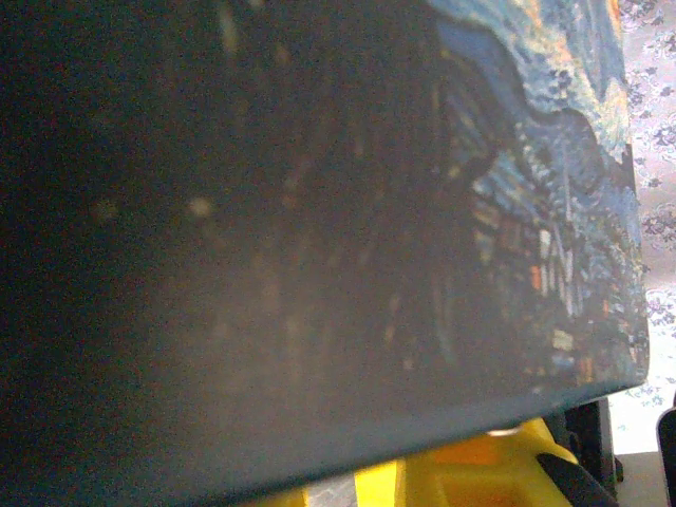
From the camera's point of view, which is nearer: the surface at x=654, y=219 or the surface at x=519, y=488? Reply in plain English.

The surface at x=519, y=488, it seems.

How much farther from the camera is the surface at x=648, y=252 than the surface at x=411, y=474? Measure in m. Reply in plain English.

The gap is 0.499 m.

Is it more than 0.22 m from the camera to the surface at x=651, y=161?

Yes.

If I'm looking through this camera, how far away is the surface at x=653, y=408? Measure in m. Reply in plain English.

Its depth is about 0.565 m.

